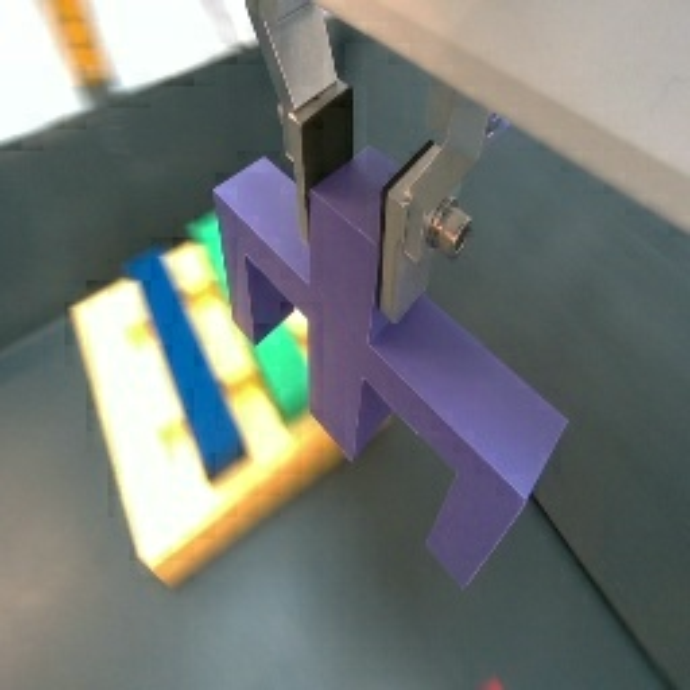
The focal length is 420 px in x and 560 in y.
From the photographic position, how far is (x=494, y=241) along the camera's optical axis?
0.42m

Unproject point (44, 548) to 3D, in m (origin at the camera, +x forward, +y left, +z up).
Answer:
(0.375, 0.264, -0.138)

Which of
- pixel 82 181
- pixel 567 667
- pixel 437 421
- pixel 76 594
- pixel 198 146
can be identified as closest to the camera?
pixel 437 421

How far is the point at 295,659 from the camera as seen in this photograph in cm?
33.5

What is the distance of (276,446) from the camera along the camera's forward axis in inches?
14.19

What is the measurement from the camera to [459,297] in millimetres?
439

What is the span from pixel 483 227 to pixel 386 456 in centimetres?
19.9

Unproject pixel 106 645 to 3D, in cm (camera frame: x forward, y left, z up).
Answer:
(34.0, 18.8, -18.4)

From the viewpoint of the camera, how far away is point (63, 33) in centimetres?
43.3

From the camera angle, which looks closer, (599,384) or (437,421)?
(437,421)

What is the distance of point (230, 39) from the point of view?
1.644ft

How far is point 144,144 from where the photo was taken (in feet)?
1.55

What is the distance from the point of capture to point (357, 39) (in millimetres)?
533

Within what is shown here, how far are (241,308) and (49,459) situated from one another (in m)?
0.31

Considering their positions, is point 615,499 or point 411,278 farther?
point 615,499

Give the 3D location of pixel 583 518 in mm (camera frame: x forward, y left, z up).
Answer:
(359, -212, -113)

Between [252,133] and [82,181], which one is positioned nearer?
[82,181]

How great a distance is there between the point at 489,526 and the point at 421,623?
231 mm

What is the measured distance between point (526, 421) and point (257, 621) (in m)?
0.28

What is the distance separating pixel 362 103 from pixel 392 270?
454 millimetres

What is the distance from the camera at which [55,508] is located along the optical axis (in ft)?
1.29

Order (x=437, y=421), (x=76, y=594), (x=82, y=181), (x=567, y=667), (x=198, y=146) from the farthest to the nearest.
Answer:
(x=198, y=146) > (x=82, y=181) > (x=76, y=594) > (x=567, y=667) > (x=437, y=421)

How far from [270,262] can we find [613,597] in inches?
13.90
